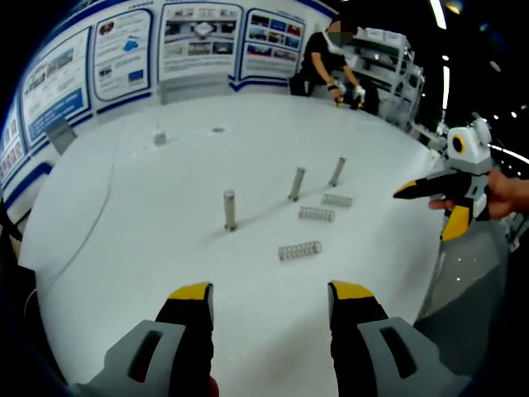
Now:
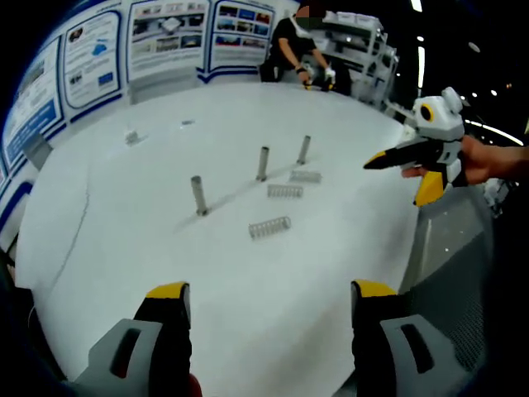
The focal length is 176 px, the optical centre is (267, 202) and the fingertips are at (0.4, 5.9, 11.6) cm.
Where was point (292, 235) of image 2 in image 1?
[321, 260]
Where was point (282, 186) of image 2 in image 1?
[314, 208]
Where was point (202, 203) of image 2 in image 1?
[232, 218]
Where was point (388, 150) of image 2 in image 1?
[419, 180]
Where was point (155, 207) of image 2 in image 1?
[181, 215]
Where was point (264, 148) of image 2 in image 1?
[300, 169]
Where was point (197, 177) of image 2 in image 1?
[230, 192]
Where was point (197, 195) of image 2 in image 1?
[228, 210]
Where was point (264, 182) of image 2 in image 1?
[296, 202]
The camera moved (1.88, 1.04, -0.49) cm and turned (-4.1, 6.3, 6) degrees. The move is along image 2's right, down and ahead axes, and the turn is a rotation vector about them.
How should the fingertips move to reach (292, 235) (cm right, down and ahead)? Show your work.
Same point in image 1: (321, 260)
Lens distortion: too large to triangulate
Estimated depth ~ 22.0 cm
Right of the camera = (x - centre x) * depth / focal length = (292 - 267) * 22.0 / 176 = 3.1 cm
Down from the camera = (y - centre y) * depth / focal length = (235 - 202) * 22.0 / 176 = 4.1 cm
From the fingertips = (right, down, depth) - fingertips = (3.1, 4.1, 22.0) - (0.4, 5.9, 11.6) = (2.7, -1.8, 10.4) cm
Between the fingers? no
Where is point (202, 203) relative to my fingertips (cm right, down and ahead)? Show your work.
Same point in image 1: (232, 218)
Lens distortion: too large to triangulate
Estimated depth ~ 20.7 cm
Right of the camera ~ -8.0 cm
Down from the camera ~ 0.1 cm
From the fingertips = (right, down, depth) - fingertips = (-8.0, 0.1, 20.7) - (0.4, 5.9, 11.6) = (-8.4, -5.8, 9.1) cm
Between the fingers? no
